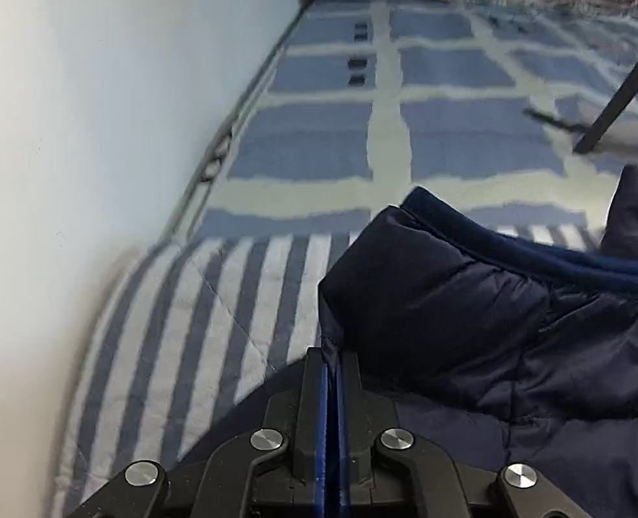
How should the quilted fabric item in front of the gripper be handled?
Grip a fold of it firmly and move it slowly, so the soft fabric doesn't slip or snag.
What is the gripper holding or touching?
Its closed fingertips appear to be gripping the edge of a dark navy padded garment.
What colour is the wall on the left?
White
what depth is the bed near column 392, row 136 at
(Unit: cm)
29.3 cm
